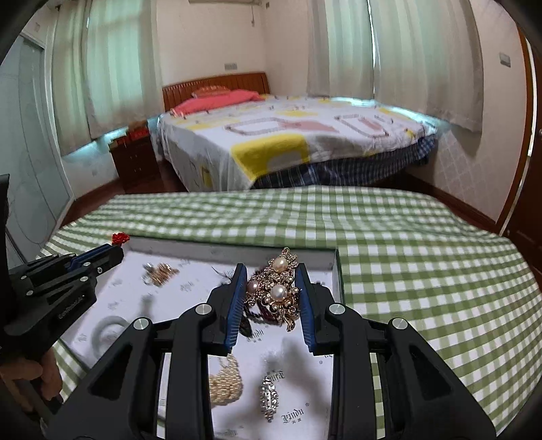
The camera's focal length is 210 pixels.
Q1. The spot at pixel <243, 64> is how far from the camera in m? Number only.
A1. 2.17

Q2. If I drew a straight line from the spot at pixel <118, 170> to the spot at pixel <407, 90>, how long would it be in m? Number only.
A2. 2.60

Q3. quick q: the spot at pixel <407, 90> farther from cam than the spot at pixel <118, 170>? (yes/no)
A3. No.

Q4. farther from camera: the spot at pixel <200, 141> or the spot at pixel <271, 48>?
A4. spot at pixel <271, 48>

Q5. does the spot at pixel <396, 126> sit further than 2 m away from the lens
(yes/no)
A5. No.

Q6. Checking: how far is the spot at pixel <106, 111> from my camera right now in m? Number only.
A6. 1.48

